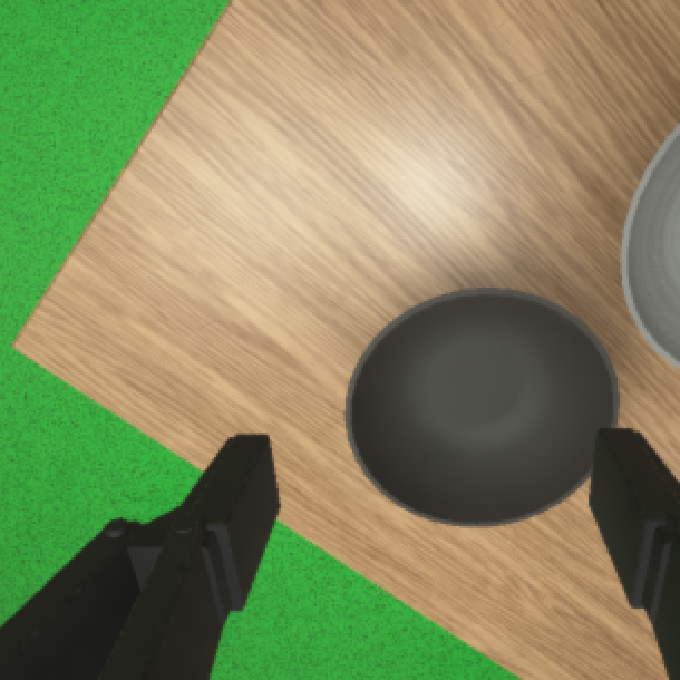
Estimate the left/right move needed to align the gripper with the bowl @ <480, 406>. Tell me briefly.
About 3.0 cm to the right, I think.

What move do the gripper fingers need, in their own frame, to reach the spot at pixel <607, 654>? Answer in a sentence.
It's 13.4 cm to the right, 27.3 cm down and 16.0 cm forward.

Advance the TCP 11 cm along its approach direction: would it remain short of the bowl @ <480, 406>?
yes

